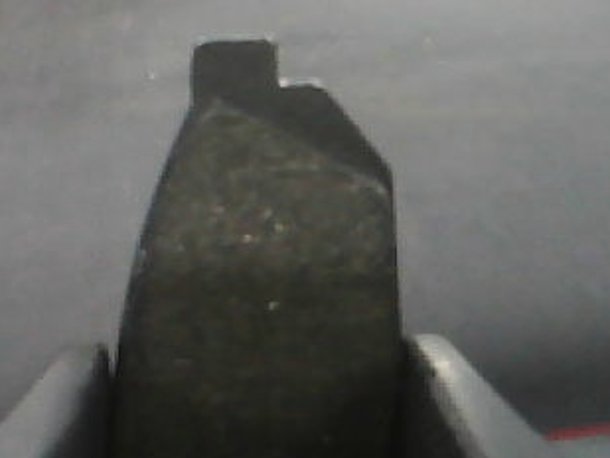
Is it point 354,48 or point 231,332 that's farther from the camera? point 354,48
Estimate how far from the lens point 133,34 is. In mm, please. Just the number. 1028
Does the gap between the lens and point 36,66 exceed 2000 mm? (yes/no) no
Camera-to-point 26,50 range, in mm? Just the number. 1001
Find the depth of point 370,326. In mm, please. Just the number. 115
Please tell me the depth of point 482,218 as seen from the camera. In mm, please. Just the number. 681
